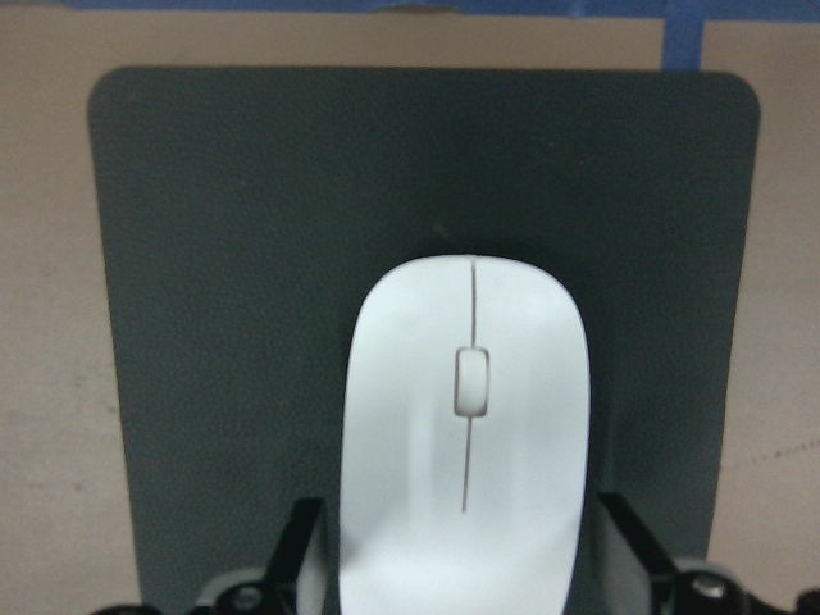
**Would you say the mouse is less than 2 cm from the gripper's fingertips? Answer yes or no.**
no

